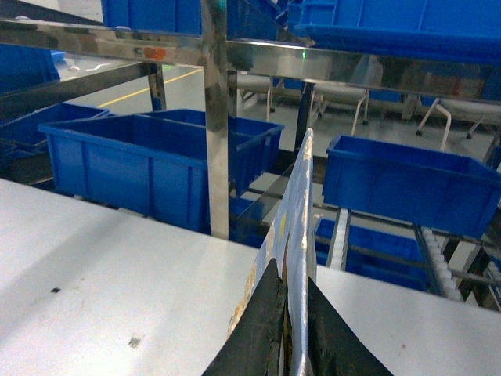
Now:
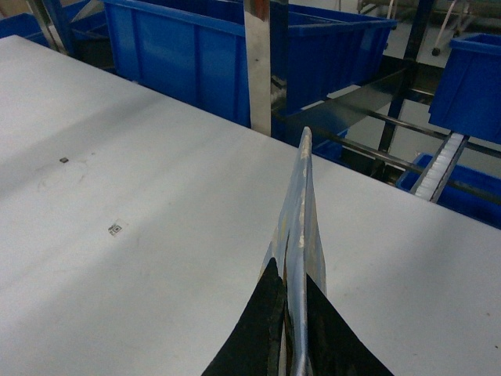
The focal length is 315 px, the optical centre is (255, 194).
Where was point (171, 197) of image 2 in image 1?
[170, 305]
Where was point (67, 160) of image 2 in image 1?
[59, 289]
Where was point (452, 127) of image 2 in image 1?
[339, 204]
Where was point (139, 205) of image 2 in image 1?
[147, 317]
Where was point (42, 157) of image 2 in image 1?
[31, 291]
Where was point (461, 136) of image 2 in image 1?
[346, 211]
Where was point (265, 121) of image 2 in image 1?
[223, 227]
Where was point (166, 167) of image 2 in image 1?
[155, 280]
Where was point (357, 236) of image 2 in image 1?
hidden
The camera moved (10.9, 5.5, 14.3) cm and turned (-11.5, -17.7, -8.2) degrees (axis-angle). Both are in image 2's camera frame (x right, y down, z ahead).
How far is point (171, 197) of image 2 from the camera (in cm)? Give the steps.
In image 1: (170, 305)
Lens distortion: small
Corrected for the turn = (170, 305) rotated by (11.5, 17.7, 8.2) degrees = (261, 229)
Disparity in x = 261 - 171 = 90 px
Pixels from centre = 261 - 255 = 6 px
Depth = (focal length * move right - pixels from centre * move ahead) / disparity = (315 * 10.9 - 6 * 14.3) / 90 = (3433.5 - 85.8) / 90 = 3347.7 / 90 = 37.2 cm
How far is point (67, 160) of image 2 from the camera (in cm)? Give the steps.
In image 1: (59, 289)
Lens distortion: small
Corrected for the turn = (59, 289) rotated by (11.5, 17.7, 8.2) degrees = (174, 197)
Disparity in x = 174 - 67 = 107 px
Pixels from centre = 174 - 255 = -81 px
Depth = (focal length * move right - pixels from centre * move ahead) / disparity = (315 * 10.9 - (-81) * 14.3) / 107 = (3433.5 - (-1158.3)) / 107 = 4591.8 / 107 = 42.9 cm
